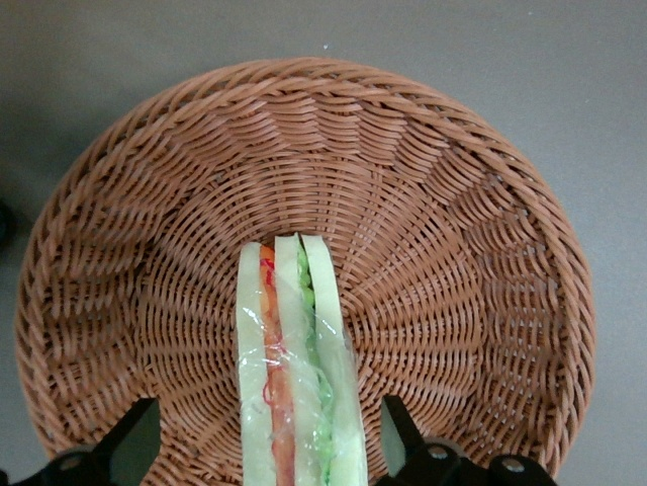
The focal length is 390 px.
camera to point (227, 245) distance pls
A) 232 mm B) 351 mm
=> A
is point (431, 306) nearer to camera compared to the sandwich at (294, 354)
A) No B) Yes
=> A
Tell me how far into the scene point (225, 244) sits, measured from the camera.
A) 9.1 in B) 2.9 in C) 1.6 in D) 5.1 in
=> A
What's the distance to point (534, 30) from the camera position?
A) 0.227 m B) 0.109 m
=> A
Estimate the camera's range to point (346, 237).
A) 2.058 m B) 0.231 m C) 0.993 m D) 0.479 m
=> B
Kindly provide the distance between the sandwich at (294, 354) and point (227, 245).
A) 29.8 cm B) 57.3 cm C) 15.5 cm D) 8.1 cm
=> D
